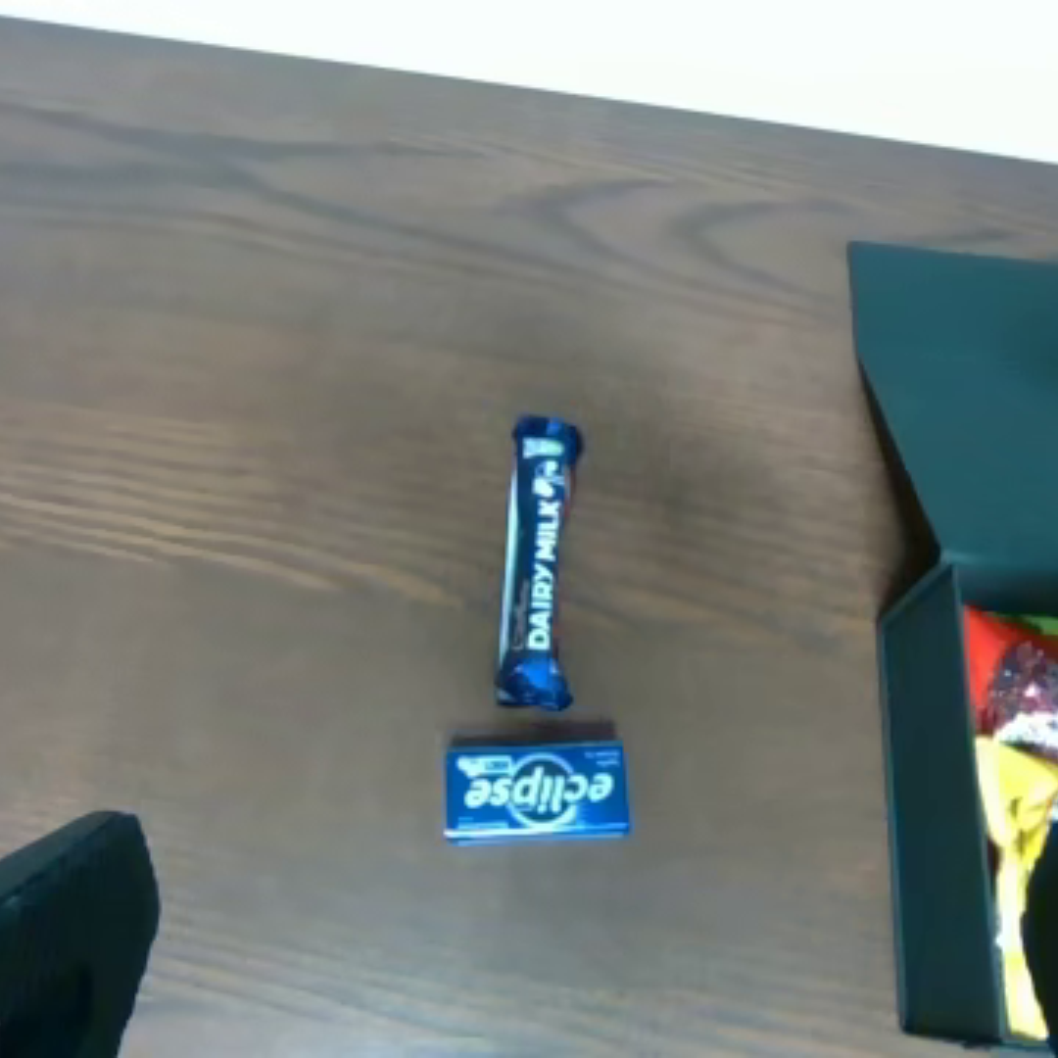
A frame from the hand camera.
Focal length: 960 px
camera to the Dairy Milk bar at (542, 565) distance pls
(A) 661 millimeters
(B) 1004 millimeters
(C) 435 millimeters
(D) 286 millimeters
(C)
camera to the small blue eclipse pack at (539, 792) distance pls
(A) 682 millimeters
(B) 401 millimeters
(B)
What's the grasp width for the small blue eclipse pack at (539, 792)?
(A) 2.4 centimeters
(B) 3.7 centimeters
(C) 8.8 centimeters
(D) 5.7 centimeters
(B)
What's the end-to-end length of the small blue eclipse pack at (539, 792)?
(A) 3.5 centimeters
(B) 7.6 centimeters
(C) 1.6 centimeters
(B)
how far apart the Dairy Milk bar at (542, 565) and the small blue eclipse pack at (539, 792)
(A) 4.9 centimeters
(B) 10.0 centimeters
(B)
